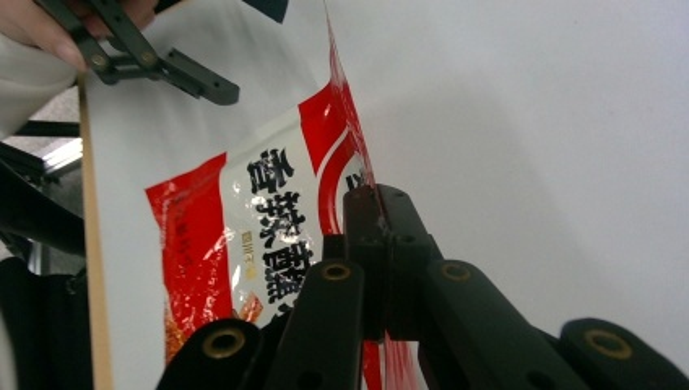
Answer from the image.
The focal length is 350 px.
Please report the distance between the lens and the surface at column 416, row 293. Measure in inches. The surface at column 416, row 293 sits 3.0 in from the camera.
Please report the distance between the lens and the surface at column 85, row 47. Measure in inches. The surface at column 85, row 47 sits 7.0 in from the camera.
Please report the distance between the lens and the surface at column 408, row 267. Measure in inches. The surface at column 408, row 267 sits 3.1 in from the camera.
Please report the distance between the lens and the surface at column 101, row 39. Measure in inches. The surface at column 101, row 39 sits 7.5 in from the camera.
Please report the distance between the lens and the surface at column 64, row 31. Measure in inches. The surface at column 64, row 31 sits 7.1 in from the camera.
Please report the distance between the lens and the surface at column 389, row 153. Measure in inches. The surface at column 389, row 153 sits 8.2 in from the camera.
